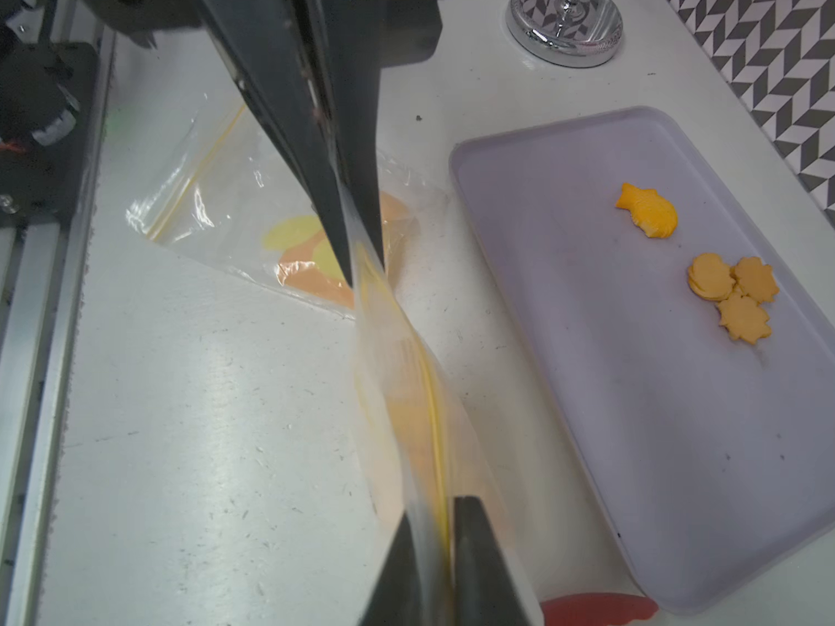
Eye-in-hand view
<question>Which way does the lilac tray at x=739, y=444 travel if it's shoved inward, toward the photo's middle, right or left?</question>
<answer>Left</answer>
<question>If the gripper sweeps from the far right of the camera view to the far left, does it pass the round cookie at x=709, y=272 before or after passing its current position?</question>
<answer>Before</answer>
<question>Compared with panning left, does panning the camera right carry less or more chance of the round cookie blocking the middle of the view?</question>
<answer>More</answer>
